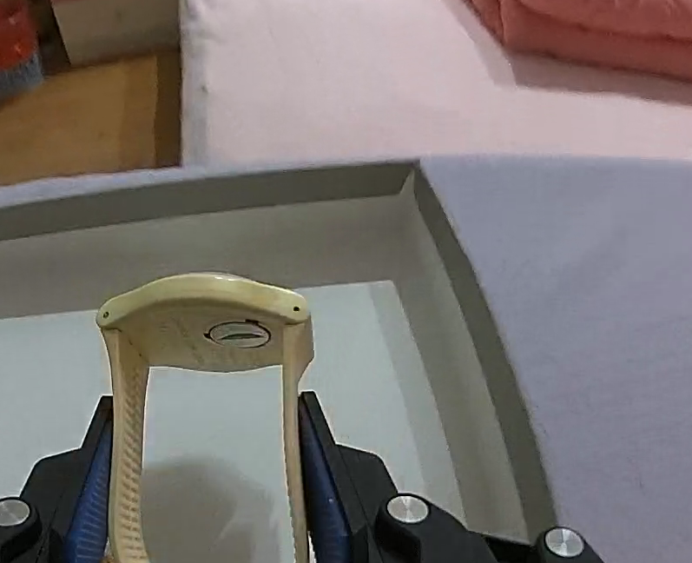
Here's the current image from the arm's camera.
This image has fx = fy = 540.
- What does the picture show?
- A gripper holds a cream wristwatch, seen from the back, over a shallow white box, with pale bedding and a folded pink cloth behind it.
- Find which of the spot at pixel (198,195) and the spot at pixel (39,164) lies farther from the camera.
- My answer is the spot at pixel (39,164).
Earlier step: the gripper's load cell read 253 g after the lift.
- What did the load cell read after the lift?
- The load cell read 253 g after the lift.
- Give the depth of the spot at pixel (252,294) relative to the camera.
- 10.6 centimeters from the camera.
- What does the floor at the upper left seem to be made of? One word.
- Wood
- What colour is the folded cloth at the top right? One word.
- Pink
